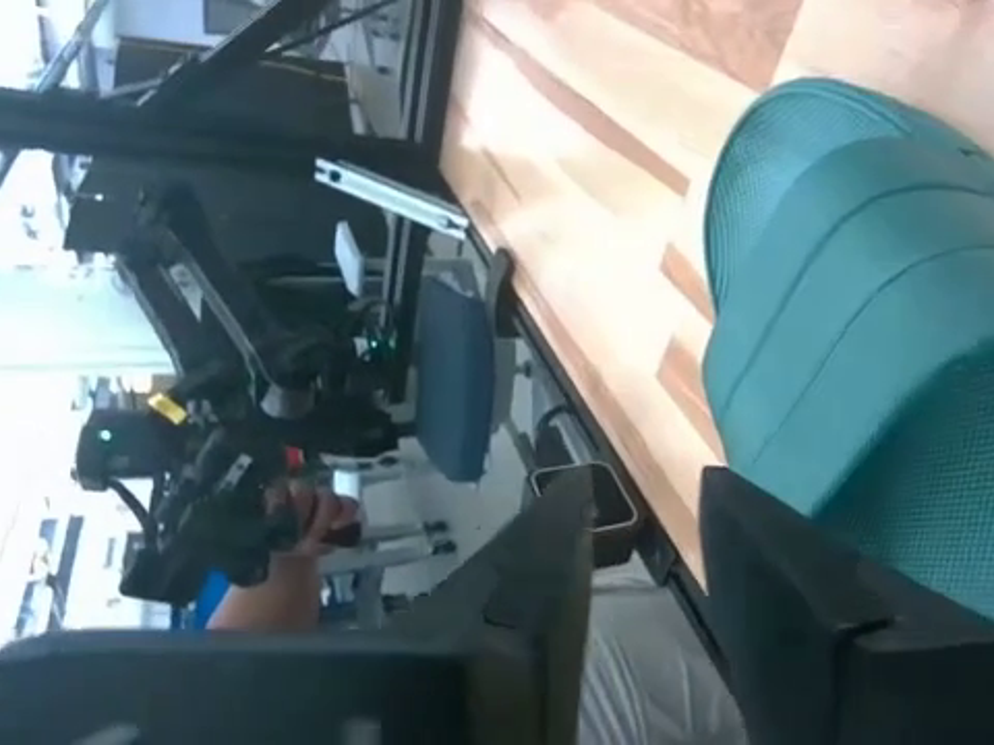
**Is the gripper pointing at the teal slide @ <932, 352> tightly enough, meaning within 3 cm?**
nope

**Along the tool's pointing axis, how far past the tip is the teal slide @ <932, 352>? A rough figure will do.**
roughly 2 cm

